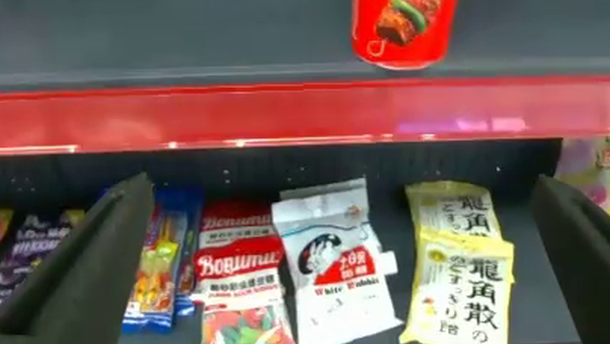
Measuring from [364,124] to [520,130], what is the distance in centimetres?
10.6

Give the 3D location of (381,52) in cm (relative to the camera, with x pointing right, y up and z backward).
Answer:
(4.9, 7.6, -32.7)

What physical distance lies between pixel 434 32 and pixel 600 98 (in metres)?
0.124

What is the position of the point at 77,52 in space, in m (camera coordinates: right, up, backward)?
(-0.161, 0.085, -0.361)

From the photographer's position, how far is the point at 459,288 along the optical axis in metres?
0.661

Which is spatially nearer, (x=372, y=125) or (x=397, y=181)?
(x=372, y=125)

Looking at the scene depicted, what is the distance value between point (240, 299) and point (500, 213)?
428 millimetres

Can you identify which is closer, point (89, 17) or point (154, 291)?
point (89, 17)

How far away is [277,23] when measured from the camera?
0.385 meters

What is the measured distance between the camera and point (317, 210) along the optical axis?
71.8 centimetres

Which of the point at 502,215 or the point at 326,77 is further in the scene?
the point at 502,215

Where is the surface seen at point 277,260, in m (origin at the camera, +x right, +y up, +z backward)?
(-0.037, -0.121, -0.671)

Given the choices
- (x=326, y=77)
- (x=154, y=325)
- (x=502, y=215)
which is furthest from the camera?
(x=502, y=215)

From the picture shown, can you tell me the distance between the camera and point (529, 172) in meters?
0.816

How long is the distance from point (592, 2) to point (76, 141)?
40.2cm

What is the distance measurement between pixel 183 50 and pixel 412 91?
0.162 m

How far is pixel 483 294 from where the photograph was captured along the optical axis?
0.655m

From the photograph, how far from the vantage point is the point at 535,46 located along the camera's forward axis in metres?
0.350

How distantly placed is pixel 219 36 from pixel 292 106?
0.091 meters

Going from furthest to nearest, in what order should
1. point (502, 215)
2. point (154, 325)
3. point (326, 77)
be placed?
point (502, 215) → point (154, 325) → point (326, 77)

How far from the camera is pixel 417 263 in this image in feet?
2.299

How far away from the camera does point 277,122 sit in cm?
32.9

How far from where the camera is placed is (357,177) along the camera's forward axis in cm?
80.7
